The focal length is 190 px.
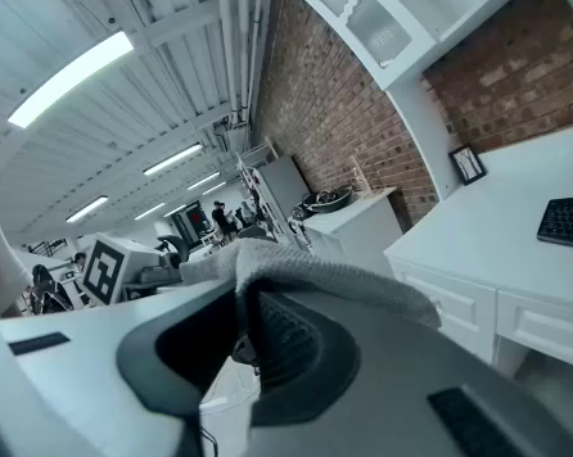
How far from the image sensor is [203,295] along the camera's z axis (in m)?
0.08

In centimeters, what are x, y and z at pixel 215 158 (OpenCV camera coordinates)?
(-136.4, -133.7, 341.3)

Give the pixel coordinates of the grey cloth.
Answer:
(334, 281)

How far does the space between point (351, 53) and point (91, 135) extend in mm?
3285

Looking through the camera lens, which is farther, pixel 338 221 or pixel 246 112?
pixel 246 112

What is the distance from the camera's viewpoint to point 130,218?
9.973 ft

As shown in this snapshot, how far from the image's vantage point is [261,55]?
169.7cm

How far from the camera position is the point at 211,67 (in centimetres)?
190.1

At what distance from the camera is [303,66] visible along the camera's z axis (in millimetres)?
1353

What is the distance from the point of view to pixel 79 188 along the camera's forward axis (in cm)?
233.6

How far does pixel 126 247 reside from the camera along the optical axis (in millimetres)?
147

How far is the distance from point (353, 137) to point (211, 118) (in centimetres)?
260.6

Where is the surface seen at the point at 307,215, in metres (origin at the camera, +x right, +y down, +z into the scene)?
(0.201, -0.124, 1.861)

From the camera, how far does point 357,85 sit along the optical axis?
3.563ft

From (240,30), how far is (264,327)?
219.6cm

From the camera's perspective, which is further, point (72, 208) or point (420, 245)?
point (72, 208)

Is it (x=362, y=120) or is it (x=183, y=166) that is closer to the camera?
(x=362, y=120)

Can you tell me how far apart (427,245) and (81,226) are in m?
5.04
